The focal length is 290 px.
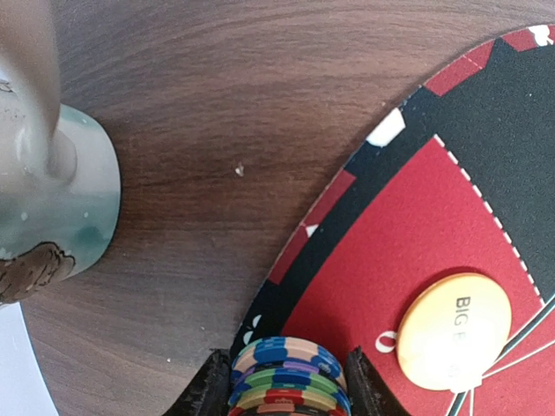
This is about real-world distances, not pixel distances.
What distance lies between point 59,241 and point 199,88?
72 millimetres

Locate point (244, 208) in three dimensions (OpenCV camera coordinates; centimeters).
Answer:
(-1.4, -0.3, 9.9)

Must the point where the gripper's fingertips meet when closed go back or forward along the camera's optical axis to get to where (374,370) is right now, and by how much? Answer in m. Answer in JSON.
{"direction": "back", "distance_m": 0.018}

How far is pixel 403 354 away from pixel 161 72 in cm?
14.1

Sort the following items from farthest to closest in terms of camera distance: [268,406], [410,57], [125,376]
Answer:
[125,376], [410,57], [268,406]

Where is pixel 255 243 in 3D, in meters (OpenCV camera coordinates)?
(-0.010, 0.009, 0.100)

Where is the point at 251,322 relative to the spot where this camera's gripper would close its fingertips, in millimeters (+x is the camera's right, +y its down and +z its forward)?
(-14, -14, 7)

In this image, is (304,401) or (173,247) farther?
(173,247)

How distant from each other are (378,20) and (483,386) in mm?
156

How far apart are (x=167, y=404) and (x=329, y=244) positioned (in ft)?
0.354

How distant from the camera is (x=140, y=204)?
0.341 ft

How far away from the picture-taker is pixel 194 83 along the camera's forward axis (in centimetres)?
9.8

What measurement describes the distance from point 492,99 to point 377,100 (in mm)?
46

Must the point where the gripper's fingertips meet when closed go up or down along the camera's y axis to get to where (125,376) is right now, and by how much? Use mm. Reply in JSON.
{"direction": "down", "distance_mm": 26}

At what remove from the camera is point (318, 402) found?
67mm

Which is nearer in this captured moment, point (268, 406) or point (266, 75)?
point (268, 406)

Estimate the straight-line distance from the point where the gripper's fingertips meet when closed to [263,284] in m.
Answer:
0.031

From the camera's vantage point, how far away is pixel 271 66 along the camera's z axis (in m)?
0.094

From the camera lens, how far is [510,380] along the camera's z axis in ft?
0.297

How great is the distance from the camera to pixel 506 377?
0.091m

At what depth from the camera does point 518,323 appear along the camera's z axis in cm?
8.9

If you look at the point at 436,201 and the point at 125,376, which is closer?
the point at 436,201

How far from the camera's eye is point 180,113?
3.91 inches

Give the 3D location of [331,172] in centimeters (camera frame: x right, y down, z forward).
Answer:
(1.5, -1.4, 9.5)

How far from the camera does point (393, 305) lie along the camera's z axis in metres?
0.094

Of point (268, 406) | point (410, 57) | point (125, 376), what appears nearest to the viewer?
point (268, 406)

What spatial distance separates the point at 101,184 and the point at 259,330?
0.079 meters
